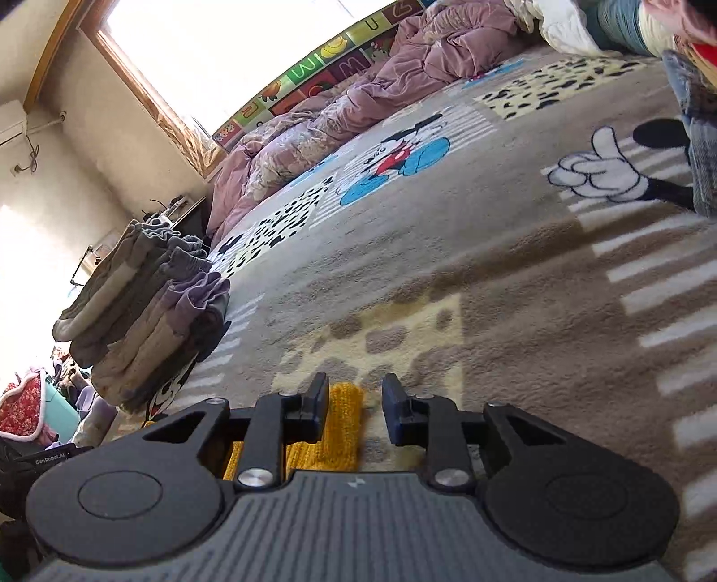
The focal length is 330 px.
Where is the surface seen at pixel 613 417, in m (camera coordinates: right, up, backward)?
(0.090, -0.040, -0.085)

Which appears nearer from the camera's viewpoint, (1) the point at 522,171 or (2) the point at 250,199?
(1) the point at 522,171

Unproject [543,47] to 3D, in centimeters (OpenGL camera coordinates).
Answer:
(53.9, 72.5, -62.3)

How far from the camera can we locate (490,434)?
76 mm

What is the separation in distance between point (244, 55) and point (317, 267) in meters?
1.60

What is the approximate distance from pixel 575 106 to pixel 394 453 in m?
0.39

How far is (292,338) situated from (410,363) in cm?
12.2

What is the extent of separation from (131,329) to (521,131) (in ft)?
1.75

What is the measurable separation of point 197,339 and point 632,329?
16.82 inches

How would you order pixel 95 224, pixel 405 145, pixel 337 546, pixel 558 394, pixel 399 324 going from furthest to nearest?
pixel 95 224 > pixel 405 145 > pixel 399 324 > pixel 558 394 > pixel 337 546

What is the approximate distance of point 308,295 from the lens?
0.30m

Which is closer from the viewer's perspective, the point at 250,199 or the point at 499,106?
the point at 499,106

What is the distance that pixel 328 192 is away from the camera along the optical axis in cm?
61.0

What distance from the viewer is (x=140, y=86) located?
4.289 feet

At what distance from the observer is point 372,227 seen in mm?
328

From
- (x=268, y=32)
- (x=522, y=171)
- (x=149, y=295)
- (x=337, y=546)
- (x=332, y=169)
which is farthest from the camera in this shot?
(x=268, y=32)

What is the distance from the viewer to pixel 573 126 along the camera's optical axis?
237 mm

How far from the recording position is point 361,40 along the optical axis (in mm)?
1098

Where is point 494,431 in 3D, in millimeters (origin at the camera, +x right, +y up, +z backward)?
(35, -32, -74)

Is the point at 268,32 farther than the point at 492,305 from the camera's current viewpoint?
Yes

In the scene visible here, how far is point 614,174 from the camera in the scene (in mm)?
162

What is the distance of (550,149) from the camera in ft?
0.77

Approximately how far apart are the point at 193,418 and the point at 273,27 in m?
1.77
